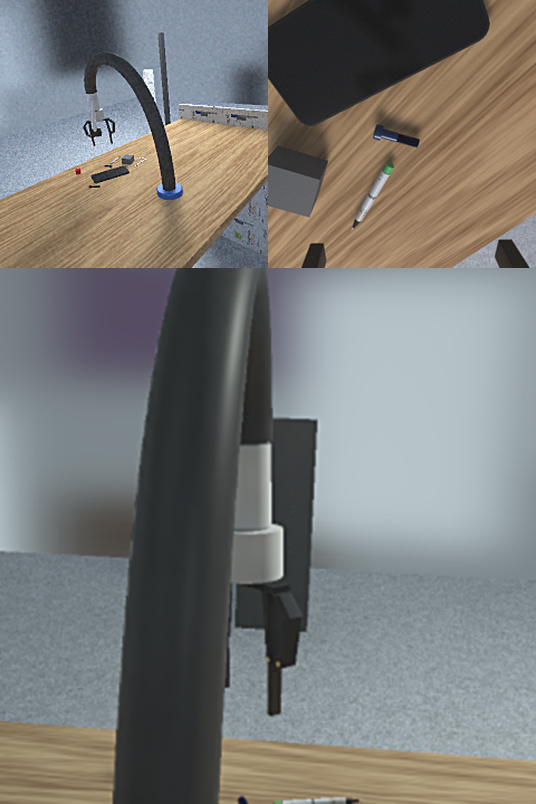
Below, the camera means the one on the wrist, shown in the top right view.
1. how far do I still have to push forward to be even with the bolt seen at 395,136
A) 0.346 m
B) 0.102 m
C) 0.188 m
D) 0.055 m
B
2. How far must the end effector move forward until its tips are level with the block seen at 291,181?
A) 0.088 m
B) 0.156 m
A
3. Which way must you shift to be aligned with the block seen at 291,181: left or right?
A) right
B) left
B
